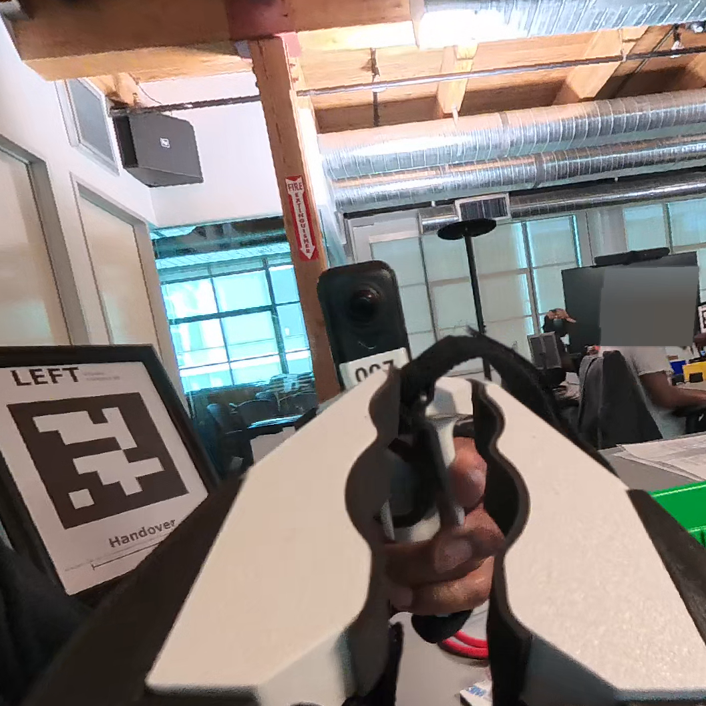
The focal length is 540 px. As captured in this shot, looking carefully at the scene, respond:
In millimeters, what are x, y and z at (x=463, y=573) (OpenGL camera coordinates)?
(52, -103, -230)

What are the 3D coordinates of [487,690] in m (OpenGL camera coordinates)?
(0.078, -0.196, -0.276)

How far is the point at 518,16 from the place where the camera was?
2734 millimetres

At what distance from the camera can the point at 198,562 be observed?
3.17 inches

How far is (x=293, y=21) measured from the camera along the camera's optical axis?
322.8 cm

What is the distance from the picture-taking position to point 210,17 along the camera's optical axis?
3.26 metres

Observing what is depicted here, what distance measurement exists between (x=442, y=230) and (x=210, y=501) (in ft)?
12.50

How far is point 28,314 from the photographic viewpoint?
117.62 inches

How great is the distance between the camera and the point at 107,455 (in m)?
0.68

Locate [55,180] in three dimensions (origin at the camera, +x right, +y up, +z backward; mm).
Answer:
(-1535, 863, -3399)

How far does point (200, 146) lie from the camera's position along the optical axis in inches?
183.38

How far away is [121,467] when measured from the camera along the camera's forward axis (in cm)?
68.0

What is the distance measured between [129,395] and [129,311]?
349.9 cm

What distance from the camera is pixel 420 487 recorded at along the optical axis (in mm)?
228
